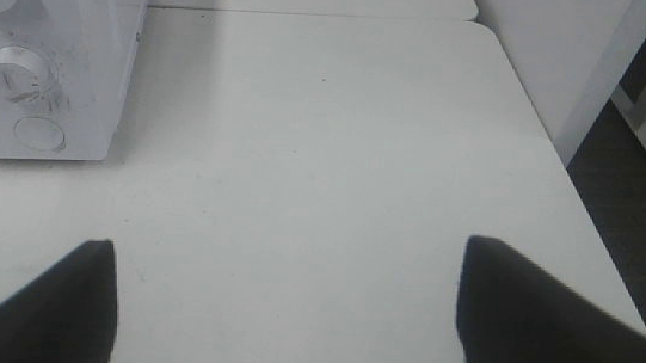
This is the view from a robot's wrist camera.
In this image, the depth of the round button seen at (41,134) is roughly forty-six centimetres.
The round button seen at (41,134) is roughly four centimetres across.
